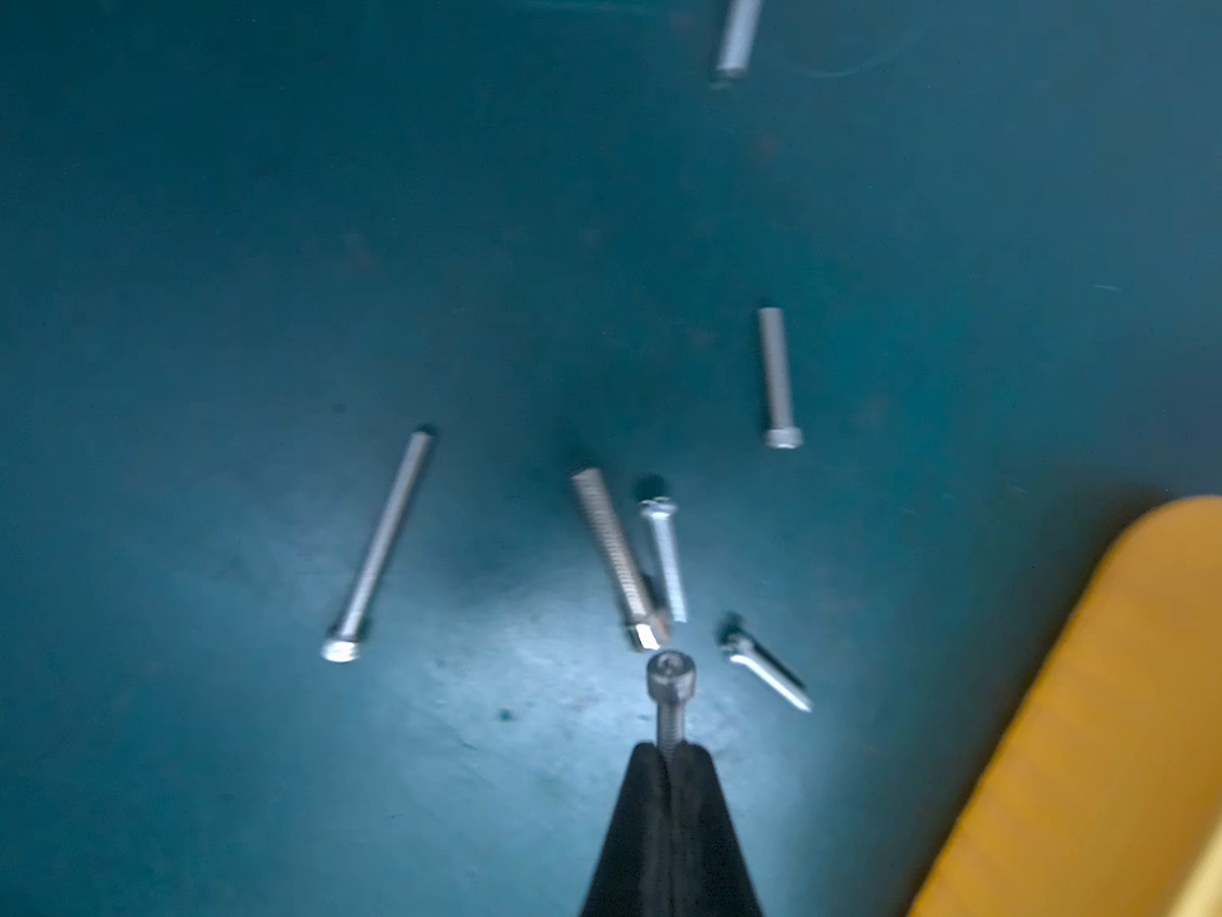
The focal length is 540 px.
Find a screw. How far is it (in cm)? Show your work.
Location: (344, 638)
Endpoints: (335, 661), (431, 434)
Apparent size = √((431 - 335)² + (661 - 434)²) = 246 px
Actual size ≈ 5.6 cm
Depth = focal length · actual size / apparent size = 540 · 5.6 / 246 = 12.3 cm
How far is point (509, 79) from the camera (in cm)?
12.4
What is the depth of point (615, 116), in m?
0.130
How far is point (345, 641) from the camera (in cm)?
13.0
